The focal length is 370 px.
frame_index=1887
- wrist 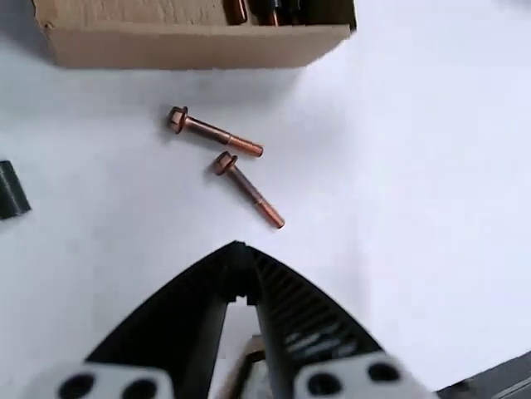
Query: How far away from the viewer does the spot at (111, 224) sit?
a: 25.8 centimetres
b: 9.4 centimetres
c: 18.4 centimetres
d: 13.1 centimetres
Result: a
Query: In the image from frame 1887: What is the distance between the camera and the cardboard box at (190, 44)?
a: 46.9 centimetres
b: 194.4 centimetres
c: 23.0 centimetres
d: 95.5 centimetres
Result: c
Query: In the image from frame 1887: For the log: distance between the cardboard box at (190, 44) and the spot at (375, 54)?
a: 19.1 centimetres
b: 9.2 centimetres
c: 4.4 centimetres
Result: a
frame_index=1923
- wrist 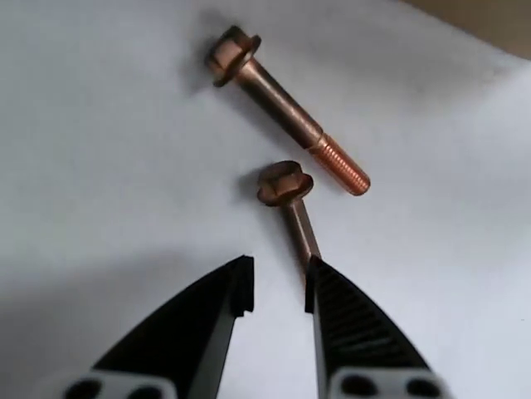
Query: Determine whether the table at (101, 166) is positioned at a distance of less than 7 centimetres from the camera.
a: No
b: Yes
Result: a
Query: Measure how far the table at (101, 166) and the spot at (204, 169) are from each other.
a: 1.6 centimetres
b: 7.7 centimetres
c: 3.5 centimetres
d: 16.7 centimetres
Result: c
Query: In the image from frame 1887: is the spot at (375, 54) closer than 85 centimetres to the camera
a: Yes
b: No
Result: a
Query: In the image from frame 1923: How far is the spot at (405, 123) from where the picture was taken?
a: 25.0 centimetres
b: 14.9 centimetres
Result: b
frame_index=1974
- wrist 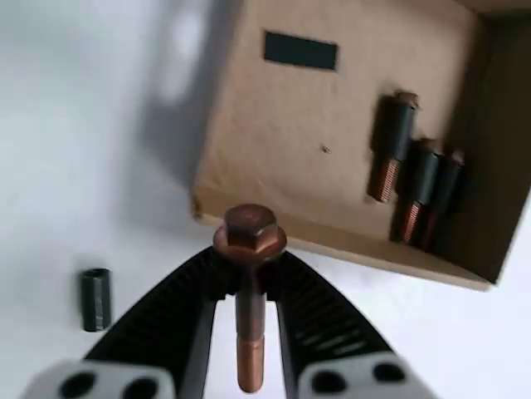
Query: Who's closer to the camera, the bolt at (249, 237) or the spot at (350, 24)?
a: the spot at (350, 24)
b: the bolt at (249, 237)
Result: b
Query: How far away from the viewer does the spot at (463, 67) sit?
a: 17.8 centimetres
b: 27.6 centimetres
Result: b
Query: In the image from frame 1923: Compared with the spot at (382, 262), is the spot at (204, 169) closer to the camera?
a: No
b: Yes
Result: b
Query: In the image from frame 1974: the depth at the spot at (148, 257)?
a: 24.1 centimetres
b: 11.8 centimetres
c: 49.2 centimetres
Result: a
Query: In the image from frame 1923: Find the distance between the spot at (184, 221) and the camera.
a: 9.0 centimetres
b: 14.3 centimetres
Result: b
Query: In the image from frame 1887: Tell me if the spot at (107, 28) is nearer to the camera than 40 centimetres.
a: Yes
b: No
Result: a
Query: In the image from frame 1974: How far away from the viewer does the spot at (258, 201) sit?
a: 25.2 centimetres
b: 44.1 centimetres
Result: a
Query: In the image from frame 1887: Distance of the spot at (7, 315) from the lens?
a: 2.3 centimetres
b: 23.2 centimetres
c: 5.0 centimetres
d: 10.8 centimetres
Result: b
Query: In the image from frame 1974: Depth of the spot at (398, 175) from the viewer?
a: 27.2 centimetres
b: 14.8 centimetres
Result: a
